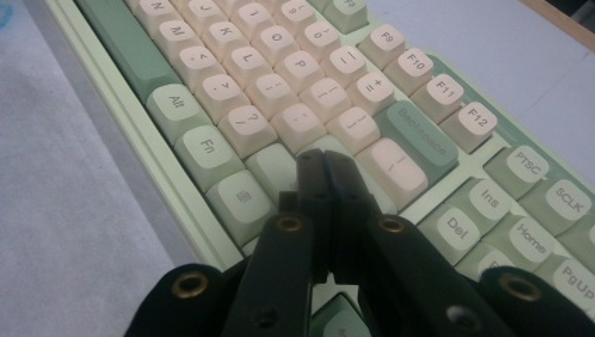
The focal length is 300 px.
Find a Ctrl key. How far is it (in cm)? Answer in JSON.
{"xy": [337, 322], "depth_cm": 8.5}
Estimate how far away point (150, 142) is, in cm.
11.4
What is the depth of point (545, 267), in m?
0.108
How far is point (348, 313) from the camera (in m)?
0.084
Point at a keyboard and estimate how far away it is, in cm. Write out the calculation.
Location: (240, 82)
Edge pixels: (110, 110), (573, 172)
Size in pixels = √((573 − 110)² + (172 − 110)²) = 467 px
Physical size ≈ 20.0 cm
Depth = focal length × physical size / size in pixels = 300 × 20.0 / 467 = 12.8 cm
